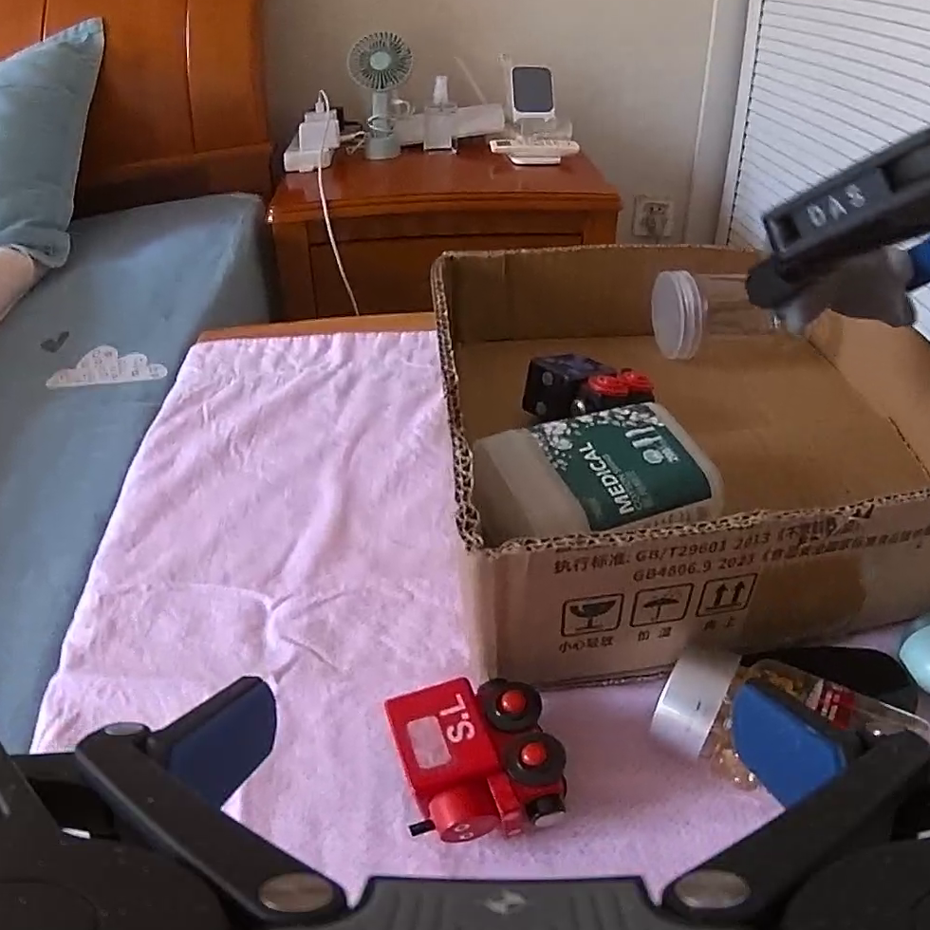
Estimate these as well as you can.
would the red toy train be more than 2 cm across
Answer: yep
